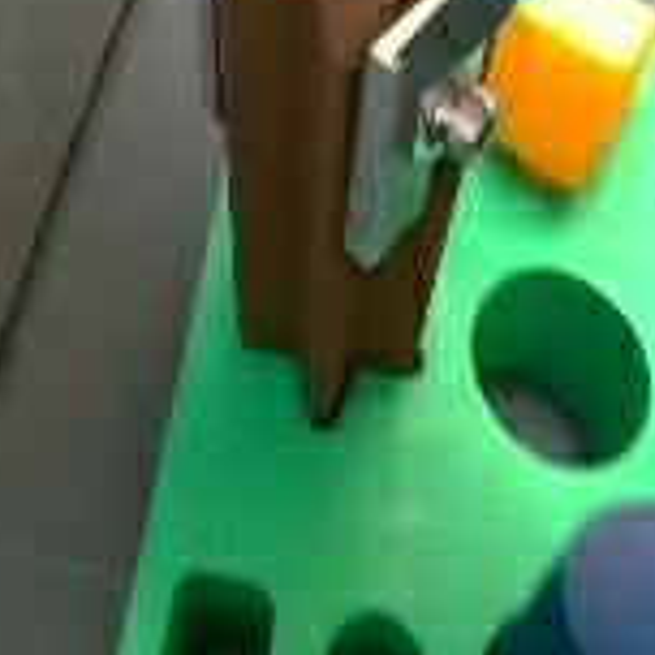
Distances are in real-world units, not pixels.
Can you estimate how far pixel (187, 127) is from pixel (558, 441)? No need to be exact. 191mm
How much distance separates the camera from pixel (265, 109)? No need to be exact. 148mm
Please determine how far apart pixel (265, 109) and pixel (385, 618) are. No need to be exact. 102mm
